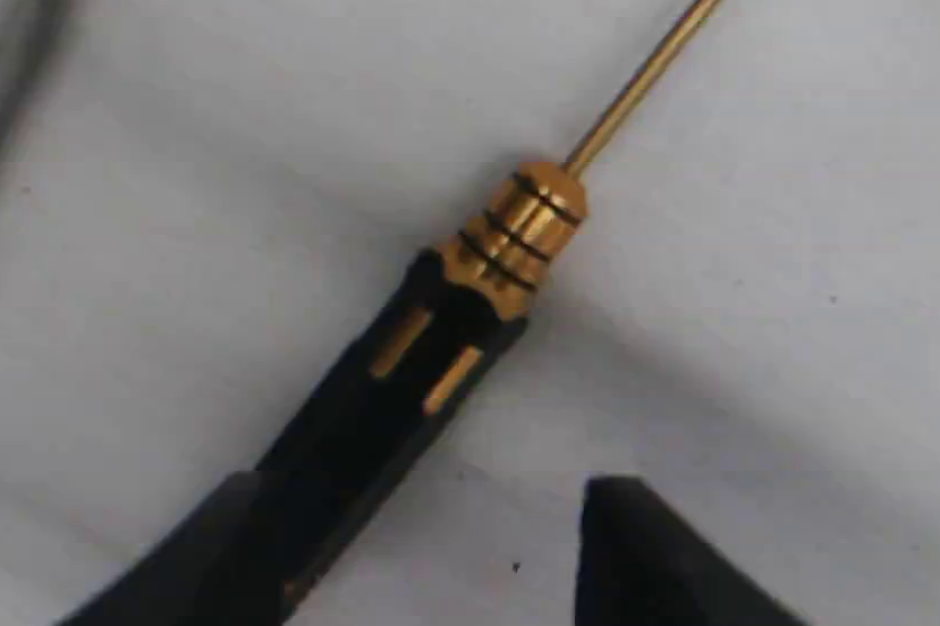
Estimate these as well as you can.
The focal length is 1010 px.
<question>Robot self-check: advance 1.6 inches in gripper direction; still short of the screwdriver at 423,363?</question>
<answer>No.</answer>
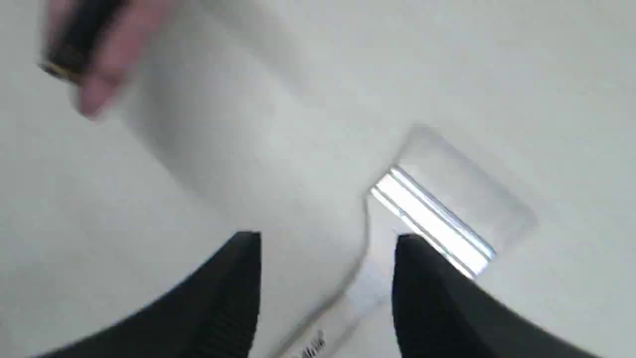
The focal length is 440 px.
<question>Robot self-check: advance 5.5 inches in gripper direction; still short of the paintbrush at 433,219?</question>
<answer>Yes.</answer>
